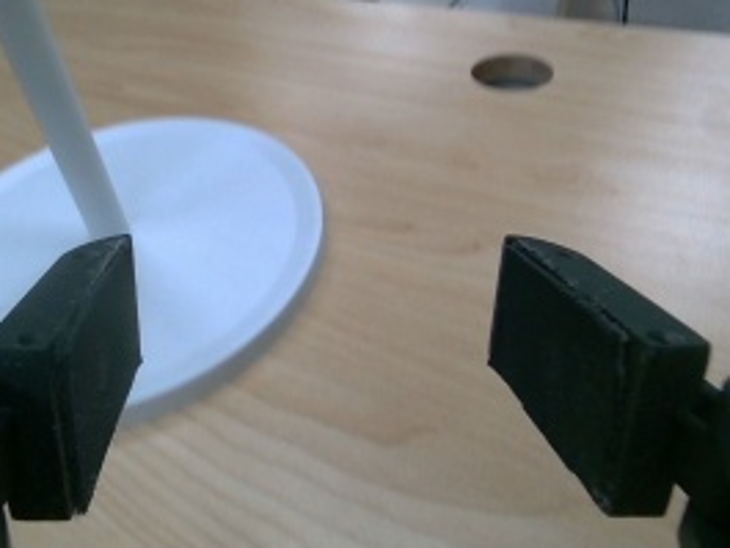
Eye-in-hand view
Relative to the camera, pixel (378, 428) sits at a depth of 22 cm.
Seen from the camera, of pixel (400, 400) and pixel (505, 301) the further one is pixel (400, 400).
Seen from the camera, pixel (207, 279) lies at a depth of 26 cm.
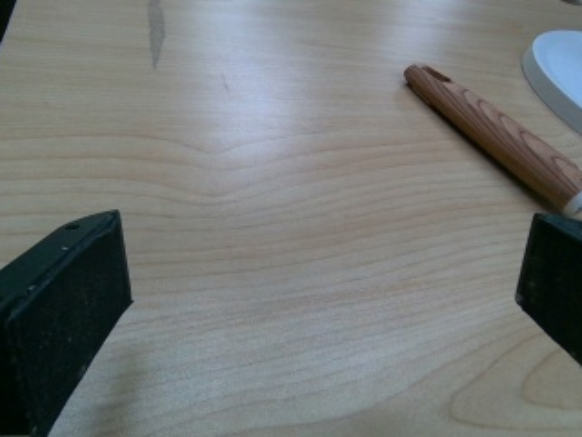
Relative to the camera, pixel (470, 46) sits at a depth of 31 cm.
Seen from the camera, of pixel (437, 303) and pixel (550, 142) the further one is pixel (550, 142).
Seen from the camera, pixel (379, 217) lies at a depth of 16 cm.
